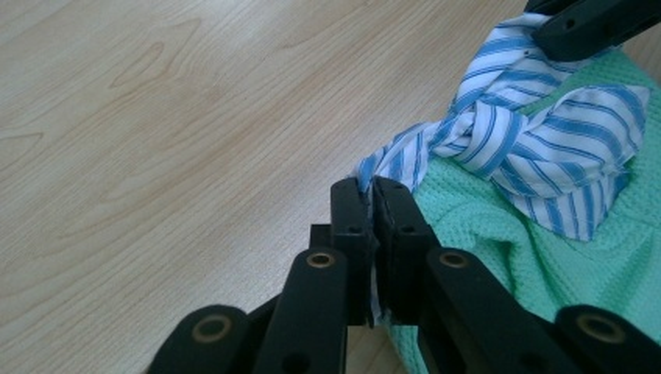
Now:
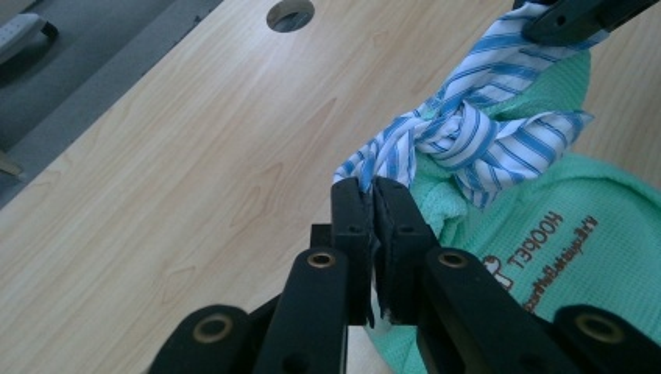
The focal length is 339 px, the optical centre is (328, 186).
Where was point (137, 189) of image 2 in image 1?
out of view
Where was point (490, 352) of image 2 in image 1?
on the gripper
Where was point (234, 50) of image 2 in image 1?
out of view
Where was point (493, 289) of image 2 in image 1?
on the gripper
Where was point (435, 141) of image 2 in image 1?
moved
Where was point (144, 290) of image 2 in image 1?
out of view
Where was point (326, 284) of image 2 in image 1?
on the gripper
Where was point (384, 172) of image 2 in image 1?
moved
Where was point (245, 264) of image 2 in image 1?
[124, 137]
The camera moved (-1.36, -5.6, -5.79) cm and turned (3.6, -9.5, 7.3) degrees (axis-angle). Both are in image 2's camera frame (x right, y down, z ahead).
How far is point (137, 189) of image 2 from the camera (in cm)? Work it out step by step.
In image 1: out of view, so can't triangulate
Depth by eye ≈ 27.3 cm
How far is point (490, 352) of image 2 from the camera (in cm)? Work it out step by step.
In image 1: it moves with the camera, so can't triangulate
Depth by eye ≈ 4.8 cm
